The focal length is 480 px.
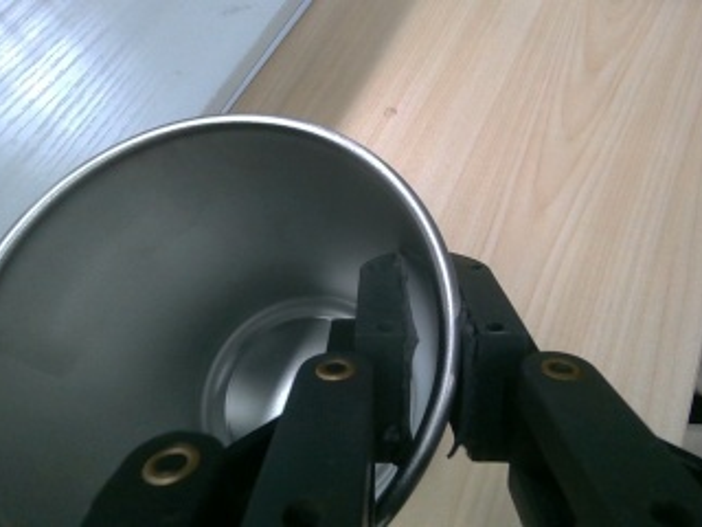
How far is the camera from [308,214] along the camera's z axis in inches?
5.66

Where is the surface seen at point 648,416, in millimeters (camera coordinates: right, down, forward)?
(105, 54, 162)

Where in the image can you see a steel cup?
[161,330]

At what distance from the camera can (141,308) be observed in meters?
0.14

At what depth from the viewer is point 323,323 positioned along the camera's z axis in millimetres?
173

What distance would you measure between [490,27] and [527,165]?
0.09 m

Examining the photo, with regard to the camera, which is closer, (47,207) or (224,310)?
(47,207)

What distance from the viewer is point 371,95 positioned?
0.748 feet

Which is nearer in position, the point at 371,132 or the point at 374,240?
the point at 374,240

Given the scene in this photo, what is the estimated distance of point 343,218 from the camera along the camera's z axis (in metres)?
0.14

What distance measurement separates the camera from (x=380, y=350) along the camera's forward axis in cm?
7.8

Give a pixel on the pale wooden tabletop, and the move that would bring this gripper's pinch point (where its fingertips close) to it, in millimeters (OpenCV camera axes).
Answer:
(593,143), offset (93, -61, 95)

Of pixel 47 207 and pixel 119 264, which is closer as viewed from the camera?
pixel 47 207

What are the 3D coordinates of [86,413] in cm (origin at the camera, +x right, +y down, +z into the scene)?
(-6.6, 3.8, 12.2)

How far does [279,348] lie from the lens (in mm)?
173

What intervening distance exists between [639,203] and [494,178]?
6.1cm

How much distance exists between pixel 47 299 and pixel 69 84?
159mm

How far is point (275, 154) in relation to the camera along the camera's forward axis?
122 mm

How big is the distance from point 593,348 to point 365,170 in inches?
4.77
